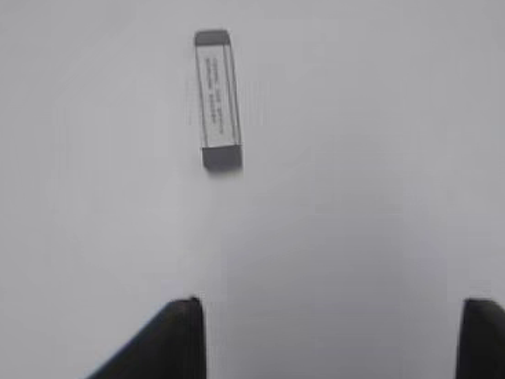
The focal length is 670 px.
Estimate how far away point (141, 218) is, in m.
0.256
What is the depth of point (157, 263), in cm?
25.2
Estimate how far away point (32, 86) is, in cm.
26.5
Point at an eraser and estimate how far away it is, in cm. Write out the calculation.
Pixel: (219, 102)
Opposite edges: (213, 31), (223, 170)
Apparent size = √((223 - 213)² + (170 - 31)²) = 139 px
True size ≈ 5.6 cm
Depth = focal length × true size / apparent size = 670 × 5.6 / 139 = 27.0 cm
